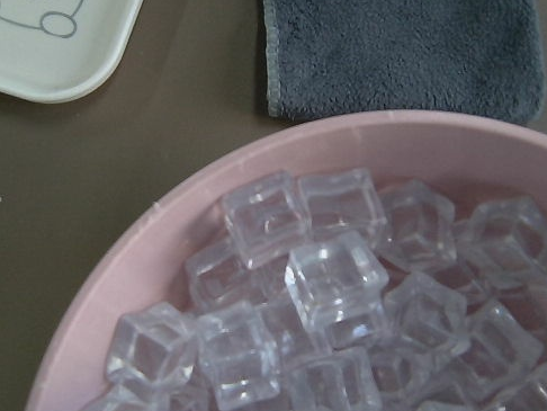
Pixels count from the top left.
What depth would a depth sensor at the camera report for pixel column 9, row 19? 9.7 in or so.
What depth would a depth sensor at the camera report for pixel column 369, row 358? 6.9 in or so.
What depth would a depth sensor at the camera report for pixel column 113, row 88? 9.6 in or so.
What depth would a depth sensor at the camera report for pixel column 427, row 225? 6.9 in or so.
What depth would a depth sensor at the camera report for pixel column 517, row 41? 9.1 in or so.
